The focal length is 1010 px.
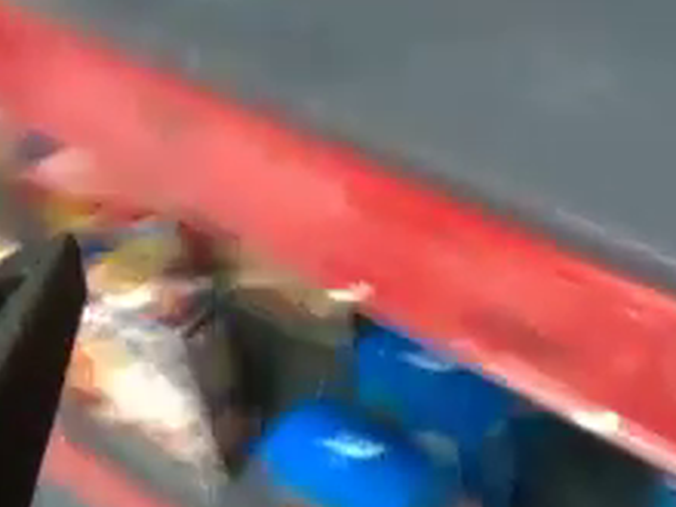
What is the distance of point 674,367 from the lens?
0.228m

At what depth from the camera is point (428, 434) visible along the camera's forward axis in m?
0.501

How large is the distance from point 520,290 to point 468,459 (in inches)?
10.43

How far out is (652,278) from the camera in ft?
0.755

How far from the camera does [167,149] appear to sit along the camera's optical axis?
32.2 centimetres

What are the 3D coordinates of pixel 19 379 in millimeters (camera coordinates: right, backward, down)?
(-32, -104, 13)

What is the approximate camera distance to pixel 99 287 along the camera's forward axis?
56.9cm

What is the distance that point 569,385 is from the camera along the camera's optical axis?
0.253 meters

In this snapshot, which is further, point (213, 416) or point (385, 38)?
point (213, 416)

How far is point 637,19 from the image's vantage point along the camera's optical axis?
0.954 feet

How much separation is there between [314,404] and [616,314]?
0.323 metres

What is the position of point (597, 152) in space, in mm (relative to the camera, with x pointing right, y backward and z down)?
(67, -256, -26)

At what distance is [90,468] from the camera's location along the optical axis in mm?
668

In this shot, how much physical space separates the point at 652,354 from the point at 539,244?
0.038 m

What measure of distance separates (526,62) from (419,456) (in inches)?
10.47

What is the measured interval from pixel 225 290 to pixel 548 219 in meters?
0.355

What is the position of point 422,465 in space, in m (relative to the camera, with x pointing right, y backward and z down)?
(0.043, -0.496, 0.107)

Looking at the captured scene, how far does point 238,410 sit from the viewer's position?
61.7 centimetres

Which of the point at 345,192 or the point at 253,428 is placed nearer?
the point at 345,192

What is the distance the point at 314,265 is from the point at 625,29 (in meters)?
0.114
